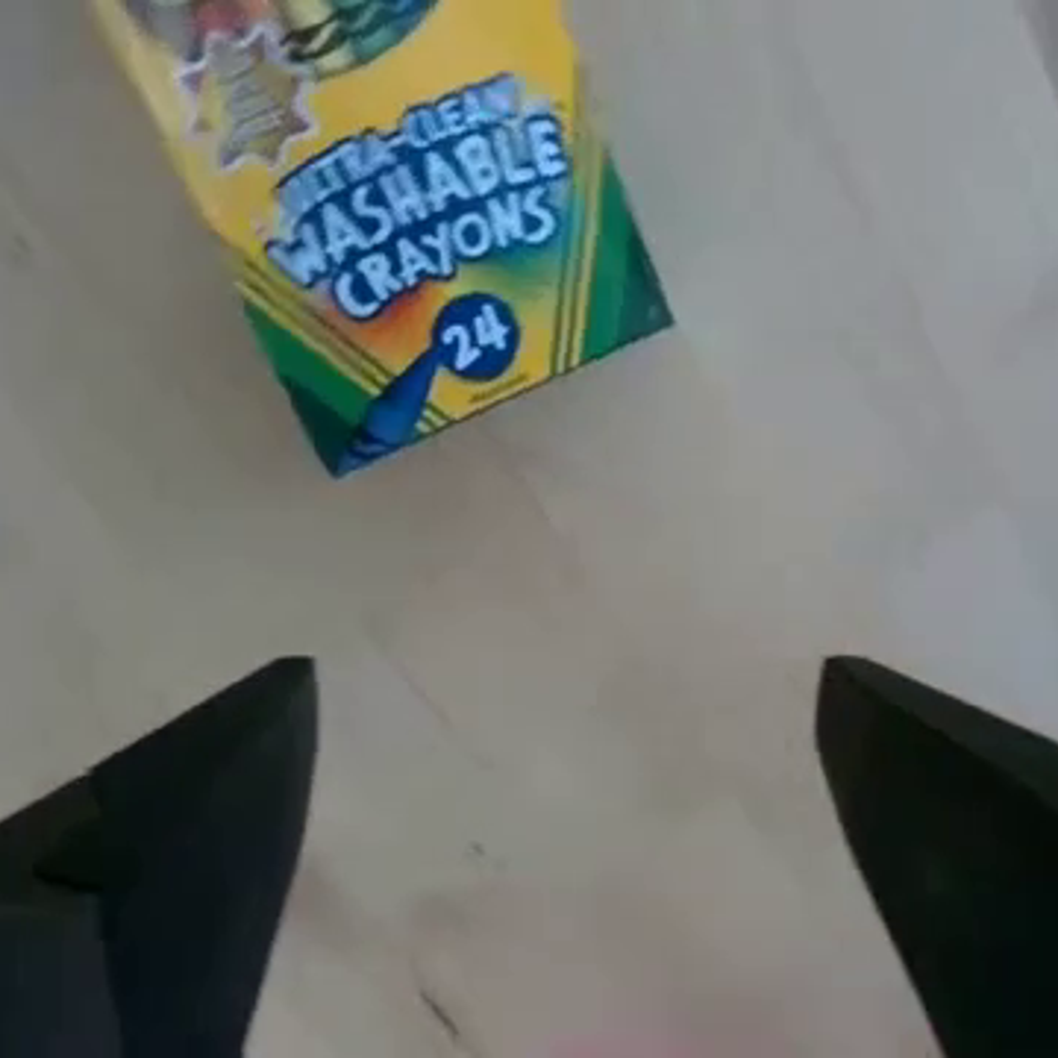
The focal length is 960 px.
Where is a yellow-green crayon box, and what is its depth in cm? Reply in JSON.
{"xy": [395, 218], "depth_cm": 16.6}
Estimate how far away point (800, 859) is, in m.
0.26
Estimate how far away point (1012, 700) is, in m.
0.25
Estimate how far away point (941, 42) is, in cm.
19.5
